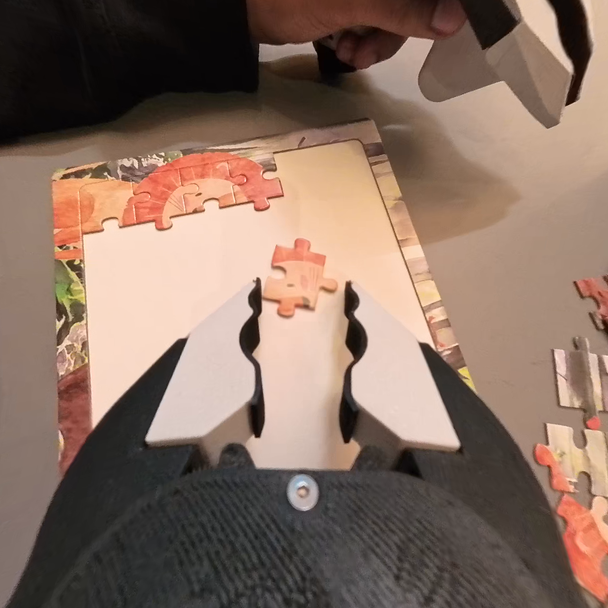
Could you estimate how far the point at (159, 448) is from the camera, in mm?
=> About 61 millimeters.
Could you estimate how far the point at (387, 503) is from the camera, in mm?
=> About 48 millimeters.
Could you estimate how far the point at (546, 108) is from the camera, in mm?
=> About 139 millimeters.
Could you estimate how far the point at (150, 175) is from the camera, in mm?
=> About 177 millimeters.
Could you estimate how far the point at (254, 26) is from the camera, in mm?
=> About 160 millimeters.
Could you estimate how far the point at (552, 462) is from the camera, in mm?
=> About 139 millimeters.
